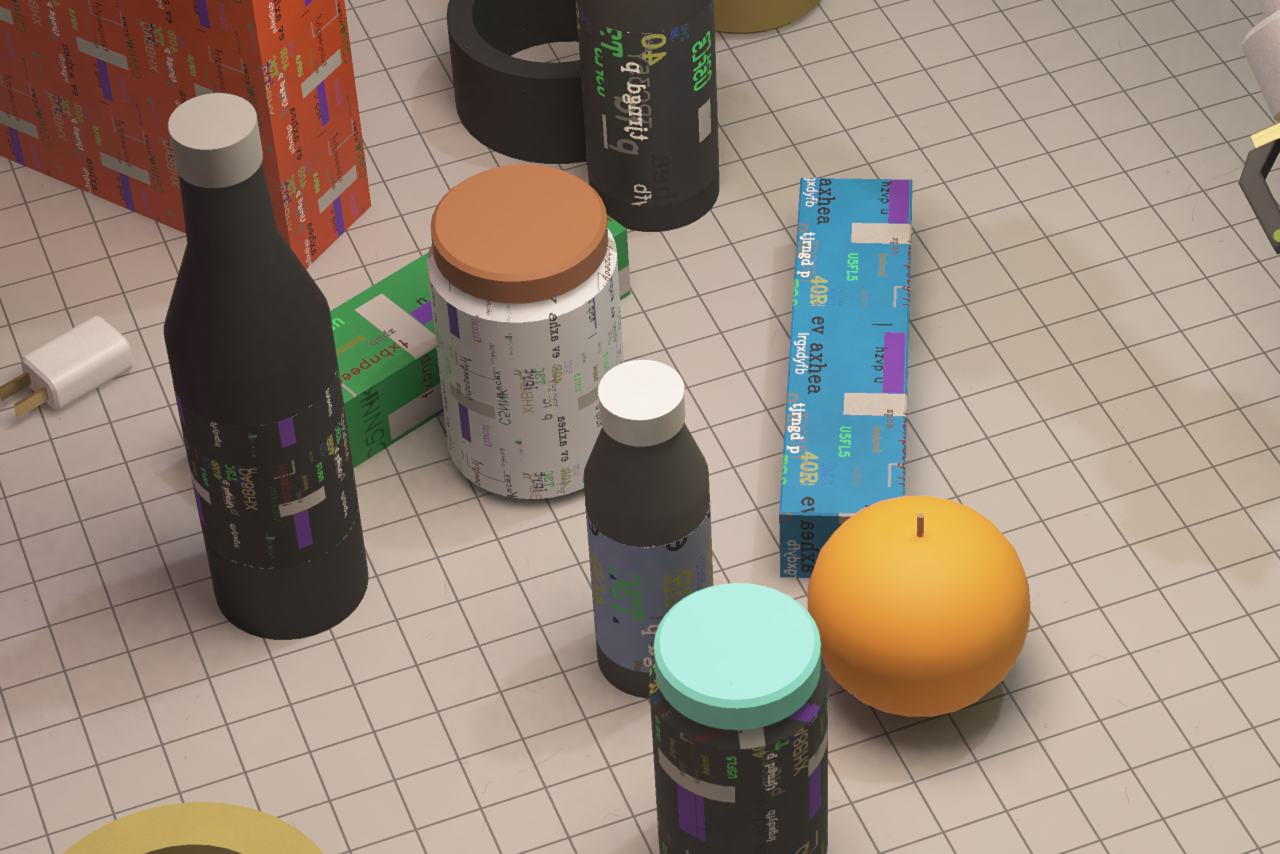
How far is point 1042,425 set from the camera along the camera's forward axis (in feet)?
4.321

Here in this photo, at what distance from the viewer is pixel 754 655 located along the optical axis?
1.086 metres

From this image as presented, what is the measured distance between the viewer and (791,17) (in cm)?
150.2

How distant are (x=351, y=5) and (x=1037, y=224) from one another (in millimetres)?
349

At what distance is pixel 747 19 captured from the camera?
1.495m

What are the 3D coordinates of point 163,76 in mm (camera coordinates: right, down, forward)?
(-197, -145, 1357)

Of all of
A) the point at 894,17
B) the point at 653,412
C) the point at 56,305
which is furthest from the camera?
the point at 894,17

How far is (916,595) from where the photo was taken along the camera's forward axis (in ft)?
3.810

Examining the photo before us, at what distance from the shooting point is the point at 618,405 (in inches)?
44.73

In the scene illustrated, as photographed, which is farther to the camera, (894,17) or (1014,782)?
(894,17)

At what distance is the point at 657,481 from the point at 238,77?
0.967ft

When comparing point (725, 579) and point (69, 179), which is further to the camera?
point (69, 179)

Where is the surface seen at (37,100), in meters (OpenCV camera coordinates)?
(-0.261, -0.141, 1.420)

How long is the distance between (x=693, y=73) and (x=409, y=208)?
15.0 centimetres

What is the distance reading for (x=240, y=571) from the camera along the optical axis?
122.9cm

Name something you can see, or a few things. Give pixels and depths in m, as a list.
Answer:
- jar (523, 325): 1.226 m
- bottle (643, 517): 1.155 m

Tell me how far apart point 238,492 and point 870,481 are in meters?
0.240

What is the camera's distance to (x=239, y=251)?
1132mm
